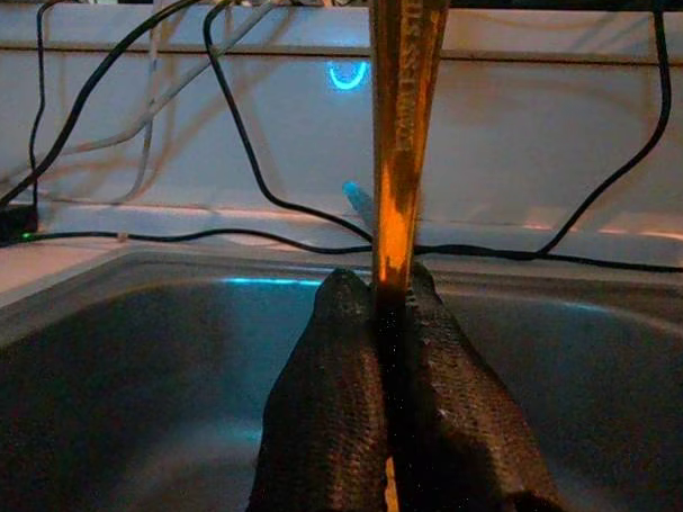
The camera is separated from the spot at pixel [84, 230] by 0.495 m.
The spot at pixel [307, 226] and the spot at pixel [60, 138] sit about 0.238 m from each other.
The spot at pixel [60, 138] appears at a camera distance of 0.400 m.
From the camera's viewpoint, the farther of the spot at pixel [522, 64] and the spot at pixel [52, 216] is the spot at pixel [52, 216].
